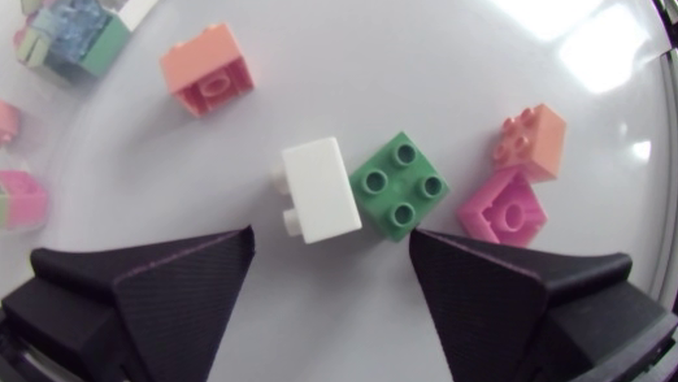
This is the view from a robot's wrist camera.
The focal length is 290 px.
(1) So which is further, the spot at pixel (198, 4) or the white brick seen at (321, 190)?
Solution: The spot at pixel (198, 4)
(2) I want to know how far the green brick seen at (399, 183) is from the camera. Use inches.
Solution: 4.3 in
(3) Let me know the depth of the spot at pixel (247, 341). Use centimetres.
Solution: 11.7 cm
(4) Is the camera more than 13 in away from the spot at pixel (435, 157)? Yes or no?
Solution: No
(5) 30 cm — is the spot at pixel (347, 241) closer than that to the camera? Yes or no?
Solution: Yes
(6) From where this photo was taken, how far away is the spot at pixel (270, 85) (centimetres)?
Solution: 12.6 cm
